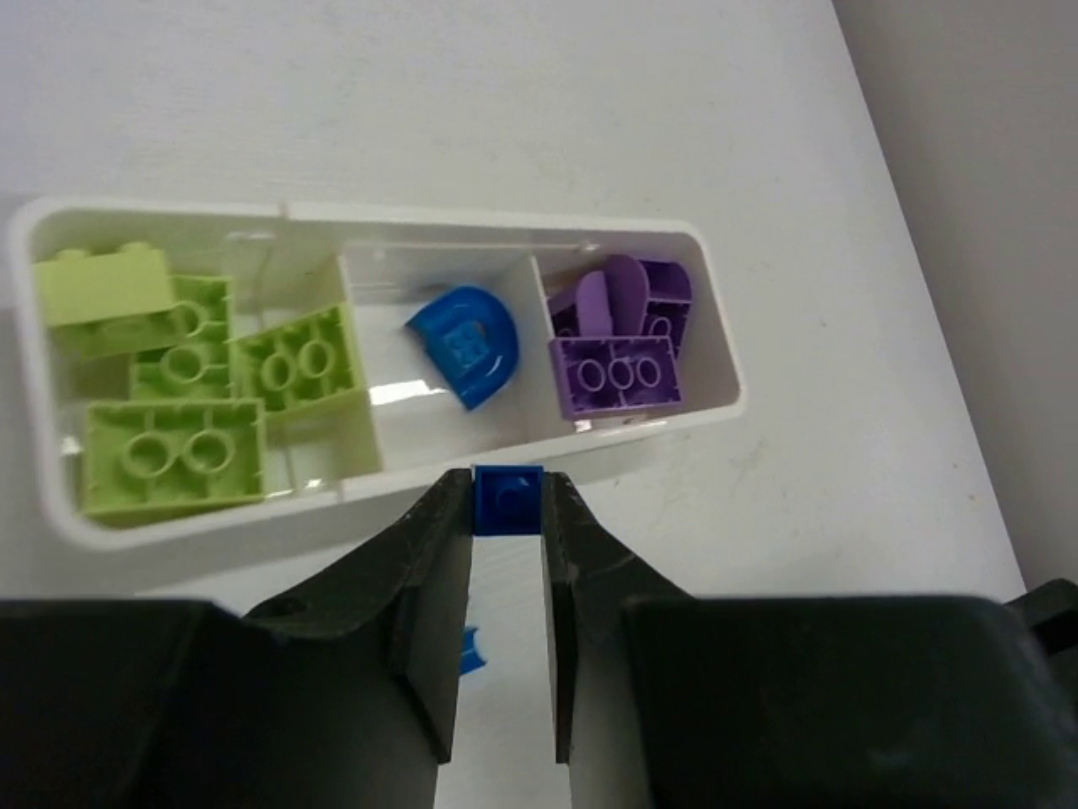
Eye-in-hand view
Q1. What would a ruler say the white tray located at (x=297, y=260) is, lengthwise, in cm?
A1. 26.9 cm

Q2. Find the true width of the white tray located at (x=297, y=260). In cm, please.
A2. 9.8 cm

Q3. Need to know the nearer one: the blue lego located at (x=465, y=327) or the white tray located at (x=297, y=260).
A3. the white tray

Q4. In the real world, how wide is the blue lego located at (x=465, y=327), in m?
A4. 0.042 m

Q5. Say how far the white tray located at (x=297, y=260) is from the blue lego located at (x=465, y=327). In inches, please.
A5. 2.9 in

